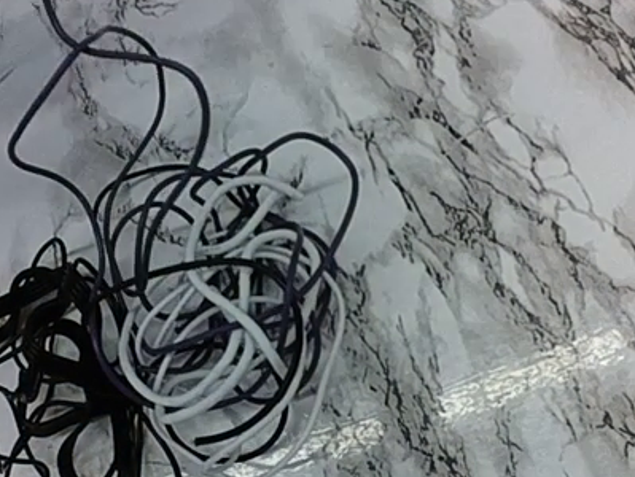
1. How far is the spot at (38, 142) from where the picture was taken, in centimeters? Format: JSON
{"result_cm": 21.4}
2. Which is closer: the spot at (257, 162), the spot at (38, 426)? Format: JSON
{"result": "spot at (38, 426)"}
3. distance the spot at (323, 23) and the spot at (257, 162)
Answer in centimeters. Format: JSON
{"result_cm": 6.7}
